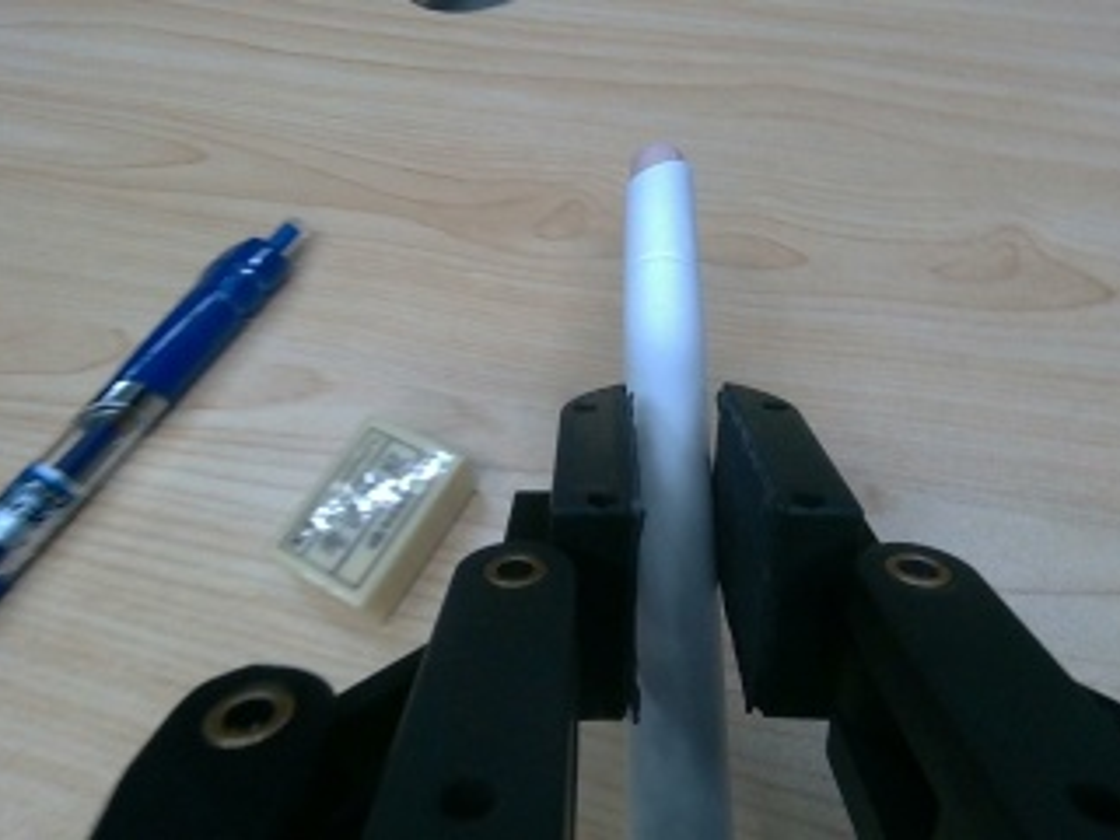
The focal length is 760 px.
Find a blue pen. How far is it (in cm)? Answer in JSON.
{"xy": [68, 481], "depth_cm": 14.6}
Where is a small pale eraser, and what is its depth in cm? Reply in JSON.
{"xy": [376, 512], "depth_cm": 13.4}
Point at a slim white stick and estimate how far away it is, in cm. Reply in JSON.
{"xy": [663, 299], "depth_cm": 12.3}
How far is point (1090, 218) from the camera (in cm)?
17.9
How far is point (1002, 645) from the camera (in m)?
0.061
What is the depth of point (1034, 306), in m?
0.166
